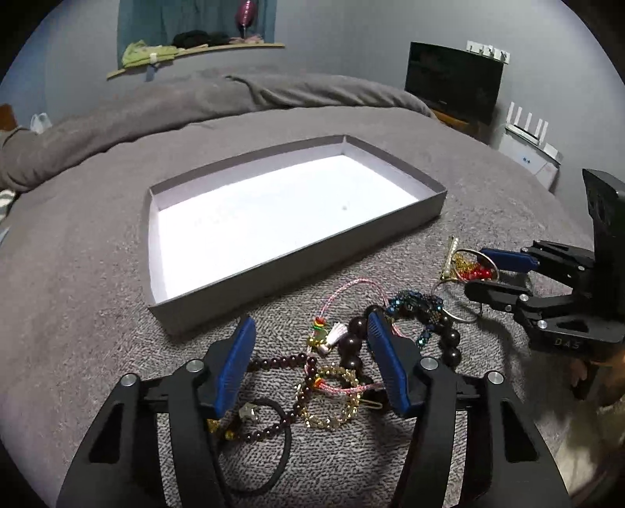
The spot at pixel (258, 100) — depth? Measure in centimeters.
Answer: Close to 58.0 centimeters.
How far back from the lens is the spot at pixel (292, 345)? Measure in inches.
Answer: About 5.6 inches from the camera.
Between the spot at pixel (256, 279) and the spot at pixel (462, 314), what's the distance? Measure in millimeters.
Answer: Around 155 millimeters, point to point.
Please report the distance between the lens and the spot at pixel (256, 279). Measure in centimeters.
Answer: I'd estimate 14.9 centimeters.
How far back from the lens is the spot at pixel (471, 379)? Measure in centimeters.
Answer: Depth: 6.7 centimeters.
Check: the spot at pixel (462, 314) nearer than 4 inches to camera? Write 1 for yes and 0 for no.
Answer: 0
